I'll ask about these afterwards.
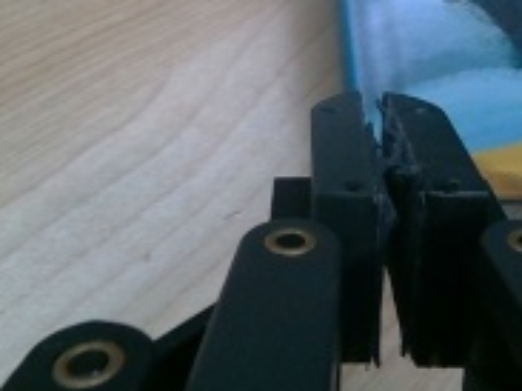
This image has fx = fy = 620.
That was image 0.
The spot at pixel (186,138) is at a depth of 143 mm.
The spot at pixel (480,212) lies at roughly 76 mm from the camera.
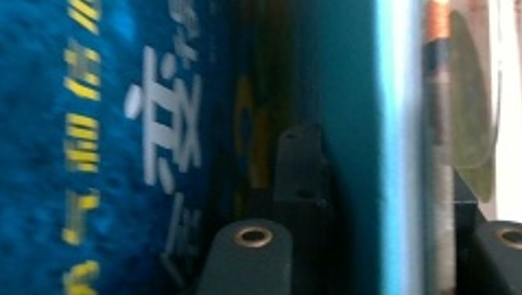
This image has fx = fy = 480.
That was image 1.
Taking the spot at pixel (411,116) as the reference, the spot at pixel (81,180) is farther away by 30 mm.
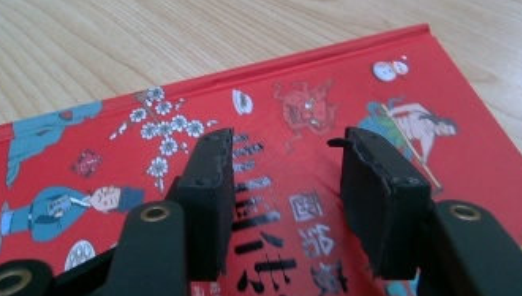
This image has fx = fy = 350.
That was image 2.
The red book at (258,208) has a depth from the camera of 111 mm.
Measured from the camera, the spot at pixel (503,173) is 109 mm away.
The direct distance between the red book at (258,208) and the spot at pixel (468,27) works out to 130 mm.
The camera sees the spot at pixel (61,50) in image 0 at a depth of 146 mm.
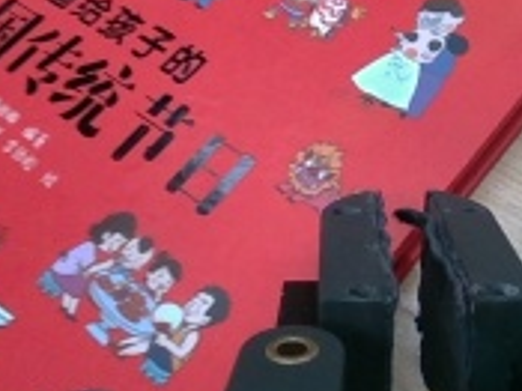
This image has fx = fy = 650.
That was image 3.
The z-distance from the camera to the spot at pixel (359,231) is 85 mm.
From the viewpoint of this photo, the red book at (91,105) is 161 mm away.
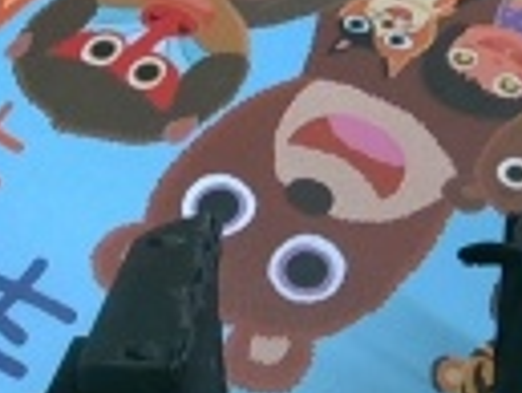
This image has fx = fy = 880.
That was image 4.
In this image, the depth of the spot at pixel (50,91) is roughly 157 mm.
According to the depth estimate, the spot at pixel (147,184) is 143 mm from the camera.
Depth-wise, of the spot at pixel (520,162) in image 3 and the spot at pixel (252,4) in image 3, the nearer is the spot at pixel (520,162) in image 3.
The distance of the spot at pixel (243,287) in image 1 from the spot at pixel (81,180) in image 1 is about 47 mm.
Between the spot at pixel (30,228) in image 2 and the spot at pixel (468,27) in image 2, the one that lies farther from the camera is the spot at pixel (468,27) in image 2.
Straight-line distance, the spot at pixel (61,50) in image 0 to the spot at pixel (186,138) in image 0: 36 mm.
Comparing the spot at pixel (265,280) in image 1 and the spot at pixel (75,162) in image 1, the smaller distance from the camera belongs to the spot at pixel (265,280) in image 1.
